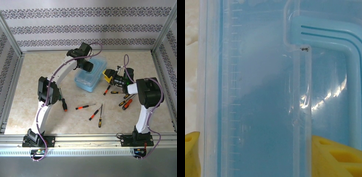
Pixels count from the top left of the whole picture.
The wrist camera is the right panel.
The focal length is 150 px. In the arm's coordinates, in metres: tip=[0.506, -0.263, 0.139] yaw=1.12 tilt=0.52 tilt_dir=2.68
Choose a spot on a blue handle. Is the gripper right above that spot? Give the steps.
Blue handle: pixel (345, 44)
Going straight down, the gripper lands at: (255, 117)
Error right in the image ≈ 0.141 m
Error up in the image ≈ 0.114 m
Image right, in the arm's axes = (cos(yaw), sin(yaw)) = (cos(1.12), sin(1.12)) = (0.436, 0.900)
Image up, in the arm's axes = (-sin(yaw), cos(yaw)) = (-0.900, 0.436)
Move = error right × image right + error up × image up = 0.141 × (0.436, 0.900) + 0.114 × (-0.900, 0.436) = (-0.041, 0.177) m
New position = tip + move = (0.506, -0.263) + (-0.041, 0.177) = (0.465, -0.086) m
Length of the move = √((-0.041)² + 0.177²) = 0.182 m
Lined up (within 0.02 m)? 0.182 ≥ 0.02, so no
